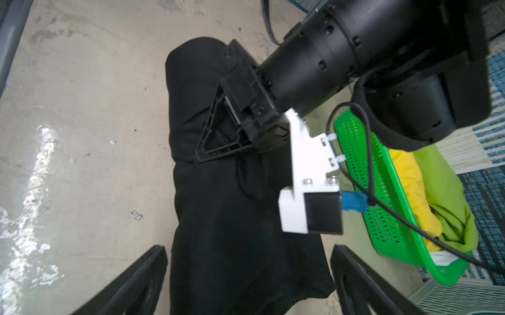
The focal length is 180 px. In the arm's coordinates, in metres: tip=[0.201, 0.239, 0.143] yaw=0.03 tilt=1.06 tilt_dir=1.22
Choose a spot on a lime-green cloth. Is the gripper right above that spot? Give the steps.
Lime-green cloth: pixel (442, 183)
Where the gripper would land: (202, 256)
Error right in the picture ~ 0.430 m
Error up in the picture ~ 0.118 m
Picture right, in the arm's axes = (cos(yaw), sin(yaw)) = (cos(0.03), sin(0.03)) = (1.000, 0.030)
Picture up, in the arm's axes = (-sin(yaw), cos(yaw)) = (-0.030, 1.000)
Move = error right * picture right + error up * picture up = 0.430 * (1.000, 0.030) + 0.118 * (-0.030, 1.000) = (0.426, 0.131) m
Target = tip + move = (0.201, 0.239) + (0.426, 0.131) = (0.627, 0.370) m
Length of the move = sqrt(0.426**2 + 0.131**2) = 0.446 m
Lined up (within 0.02 m)? 0.446 >= 0.02, so no
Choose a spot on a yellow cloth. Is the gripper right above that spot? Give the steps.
Yellow cloth: pixel (404, 161)
Where the gripper would land: (202, 256)
Error right in the picture ~ 0.344 m
Error up in the picture ~ 0.148 m
Picture right, in the arm's axes = (cos(yaw), sin(yaw)) = (cos(0.03), sin(0.03)) = (1.000, 0.030)
Picture up, in the arm's axes = (-sin(yaw), cos(yaw)) = (-0.030, 1.000)
Move = error right * picture right + error up * picture up = 0.344 * (1.000, 0.030) + 0.148 * (-0.030, 1.000) = (0.340, 0.158) m
Target = tip + move = (0.201, 0.239) + (0.340, 0.158) = (0.541, 0.397) m
Length of the move = sqrt(0.340**2 + 0.158**2) = 0.375 m
Lined up (within 0.02 m)? 0.375 >= 0.02, so no
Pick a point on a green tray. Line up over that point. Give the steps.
Green tray: pixel (397, 243)
Where the gripper would land: (202, 256)
Error right in the picture ~ 0.359 m
Error up in the picture ~ 0.020 m
Picture right, in the arm's axes = (cos(yaw), sin(yaw)) = (cos(0.03), sin(0.03)) = (1.000, 0.030)
Picture up, in the arm's axes = (-sin(yaw), cos(yaw)) = (-0.030, 1.000)
Move = error right * picture right + error up * picture up = 0.359 * (1.000, 0.030) + 0.020 * (-0.030, 1.000) = (0.358, 0.031) m
Target = tip + move = (0.201, 0.239) + (0.358, 0.031) = (0.559, 0.270) m
Length of the move = sqrt(0.358**2 + 0.031**2) = 0.359 m
Already lined up (within 0.02 m)? 0.359 >= 0.02, so no
